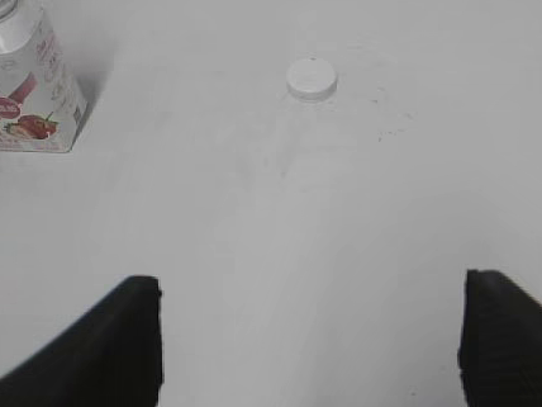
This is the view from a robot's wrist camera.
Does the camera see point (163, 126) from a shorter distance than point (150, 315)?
nope
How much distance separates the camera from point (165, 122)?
489 mm
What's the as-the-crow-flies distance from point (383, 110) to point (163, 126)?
170 mm
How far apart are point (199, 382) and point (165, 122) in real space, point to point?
211 mm
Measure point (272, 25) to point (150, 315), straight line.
467 mm
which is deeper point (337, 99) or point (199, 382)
point (337, 99)
